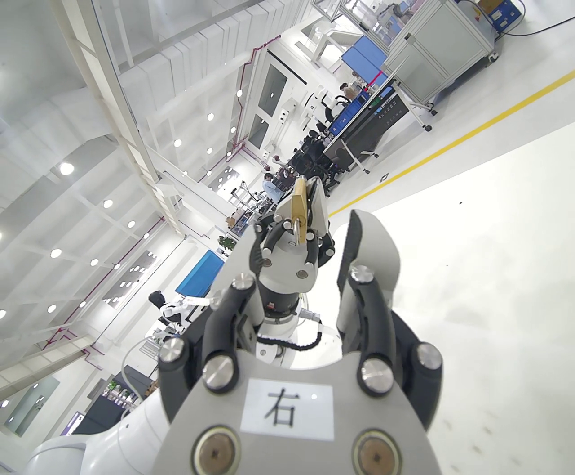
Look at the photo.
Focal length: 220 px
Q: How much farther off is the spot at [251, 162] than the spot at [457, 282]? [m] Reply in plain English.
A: I'd say 6.44 m.
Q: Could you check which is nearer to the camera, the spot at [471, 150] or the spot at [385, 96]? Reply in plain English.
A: The spot at [471, 150], it seems.
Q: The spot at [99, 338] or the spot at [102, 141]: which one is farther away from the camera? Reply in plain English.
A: The spot at [99, 338] is the more distant one.
